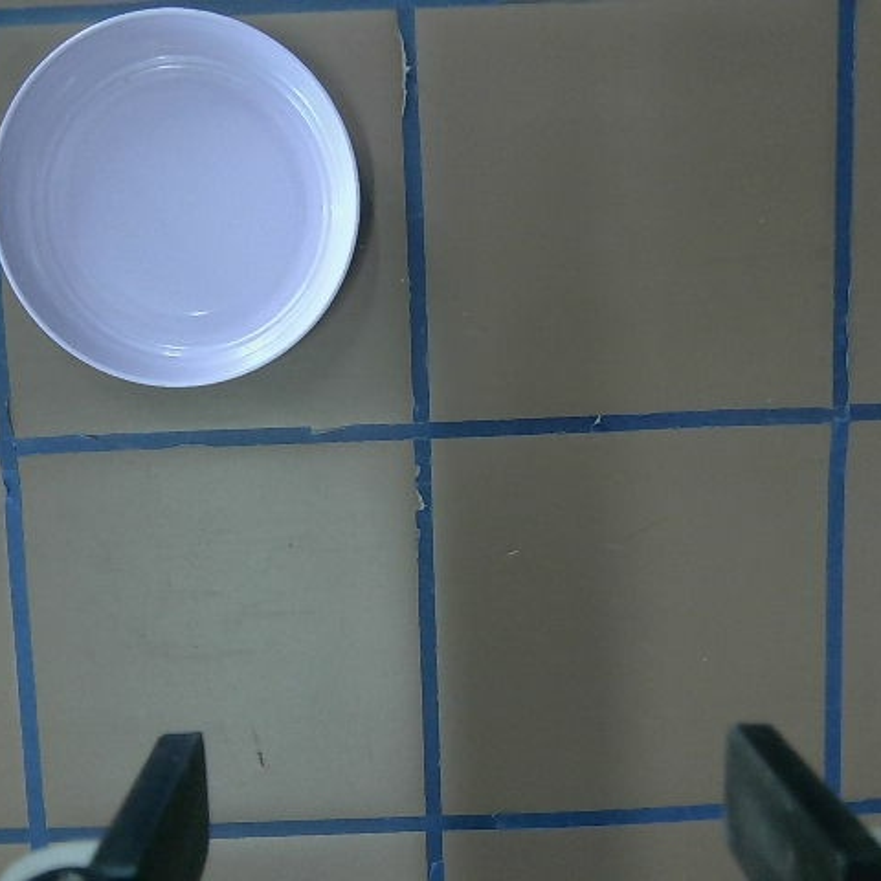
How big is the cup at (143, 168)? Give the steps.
Physical span ≈ 20.2 cm
Endpoints: (39, 64), (307, 332)
Span in the image = sqrt((307 - 39)^2 + (332 - 64)^2) = 379 px
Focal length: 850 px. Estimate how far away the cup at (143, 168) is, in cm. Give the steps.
Distance = focal length * physical span / span in the image = 850 * 20.2 / 379 = 45.3 cm
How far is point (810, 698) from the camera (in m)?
0.510
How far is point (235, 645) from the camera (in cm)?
51.0
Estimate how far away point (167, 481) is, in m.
0.500
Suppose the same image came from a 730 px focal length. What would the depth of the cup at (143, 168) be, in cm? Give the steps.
Distance = focal length * physical span / span in the image = 730 * 20.2 / 379 = 38.9 cm
